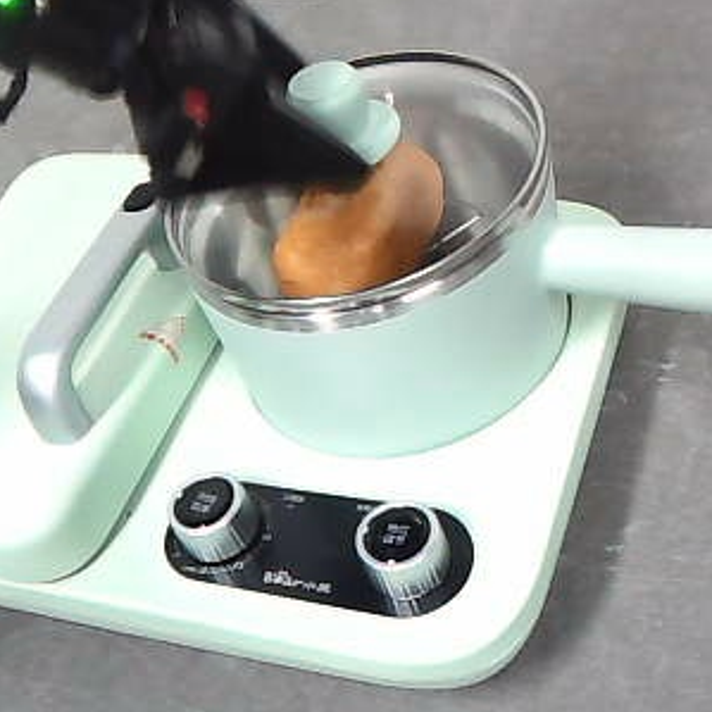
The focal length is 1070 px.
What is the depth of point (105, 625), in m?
0.46
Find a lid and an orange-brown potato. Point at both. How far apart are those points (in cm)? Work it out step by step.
Lid: pixel (467, 113), depth ≈ 45.4 cm
Orange-brown potato: pixel (346, 239), depth ≈ 42.7 cm
Gap in the image plane ≈ 7.7 cm
Depth gap = 45.4 - 42.7 = 2.7 cm
Distance = √(gap in the image plane² + depth gap²) = √(7.7² + 2.7²) = 8.2 cm
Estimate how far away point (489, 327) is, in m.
0.41
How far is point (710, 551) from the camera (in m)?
0.44
